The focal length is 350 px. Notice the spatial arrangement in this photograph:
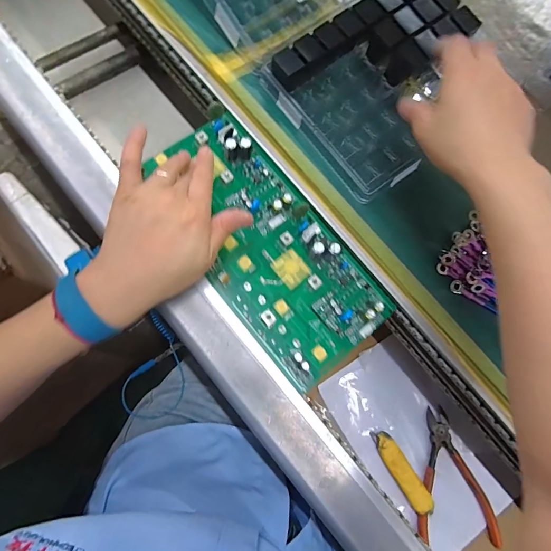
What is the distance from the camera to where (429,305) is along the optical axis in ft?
1.074

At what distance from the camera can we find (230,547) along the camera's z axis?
9.76 inches

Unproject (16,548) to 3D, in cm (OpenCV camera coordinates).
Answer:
(-13.2, 14.0, 18.1)

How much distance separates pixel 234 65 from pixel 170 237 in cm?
22.0

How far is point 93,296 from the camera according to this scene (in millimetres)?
242

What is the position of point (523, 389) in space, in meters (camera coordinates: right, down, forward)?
(0.150, 0.069, 0.214)

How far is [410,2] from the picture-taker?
35.0cm

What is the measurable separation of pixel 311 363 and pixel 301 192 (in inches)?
6.44

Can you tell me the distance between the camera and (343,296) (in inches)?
13.05

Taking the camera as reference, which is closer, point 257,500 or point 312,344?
point 312,344

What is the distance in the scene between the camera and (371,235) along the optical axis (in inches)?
13.28

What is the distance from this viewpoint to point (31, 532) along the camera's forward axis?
193mm

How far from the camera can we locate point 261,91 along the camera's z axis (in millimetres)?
367

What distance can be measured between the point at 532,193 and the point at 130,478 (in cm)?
45.0

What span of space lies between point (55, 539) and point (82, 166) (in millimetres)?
272

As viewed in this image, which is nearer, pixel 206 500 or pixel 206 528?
pixel 206 528

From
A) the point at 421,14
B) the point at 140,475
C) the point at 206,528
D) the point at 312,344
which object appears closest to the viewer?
the point at 206,528

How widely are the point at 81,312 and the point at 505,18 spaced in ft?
1.670

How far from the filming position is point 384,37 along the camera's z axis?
347mm

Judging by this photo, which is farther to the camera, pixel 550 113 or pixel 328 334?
pixel 550 113

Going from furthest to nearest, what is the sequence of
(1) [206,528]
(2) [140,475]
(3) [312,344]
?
(2) [140,475], (3) [312,344], (1) [206,528]

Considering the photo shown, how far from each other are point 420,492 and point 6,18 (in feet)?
2.587

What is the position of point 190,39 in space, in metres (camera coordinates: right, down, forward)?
(-0.087, -0.244, 0.365)
